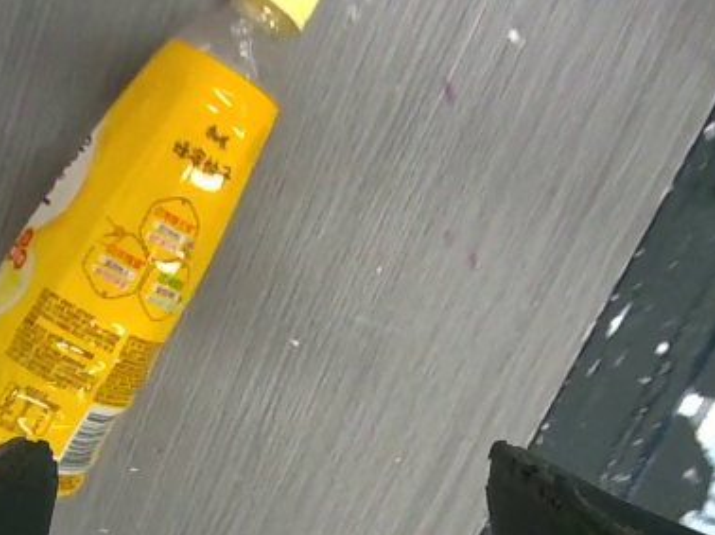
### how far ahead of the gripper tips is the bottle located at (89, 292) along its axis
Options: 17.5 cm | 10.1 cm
10.1 cm

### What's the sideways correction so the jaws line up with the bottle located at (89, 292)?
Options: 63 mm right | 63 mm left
63 mm left

